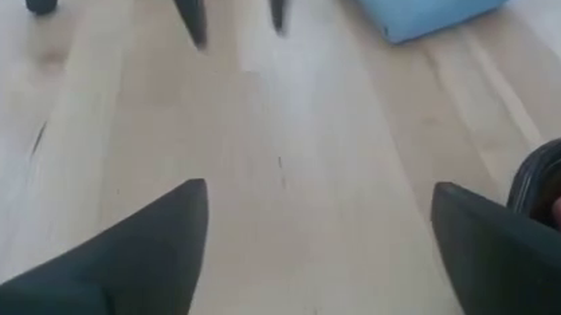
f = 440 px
Q: What's the depth of the spot at pixel (422, 145) in this frame?
(A) 10.9 in (B) 2.4 in (C) 1.1 in (D) 5.1 in
A: (A)
Q: Please compute the straight-line distance between the spot at pixel (141, 224) and the spot at pixel (381, 52).
(A) 3.4 in (B) 11.4 in (C) 20.8 in (D) 6.2 in
A: (B)
Q: hey which is further back, the spot at pixel (505, 128) or the spot at pixel (187, 286)
(A) the spot at pixel (187, 286) (B) the spot at pixel (505, 128)
A: (B)
Q: Depth estimate for the spot at pixel (320, 44), please.
(A) 26.4 in (B) 13.6 in
A: (B)
Q: What's the camera's distance to the spot at pixel (381, 52)?
(A) 13.1 in (B) 7.0 in
A: (A)
Q: Tell me the distance from the camera to the spot at pixel (141, 224).
(A) 4.9 in (B) 2.0 in (C) 1.3 in (D) 3.1 in
A: (D)
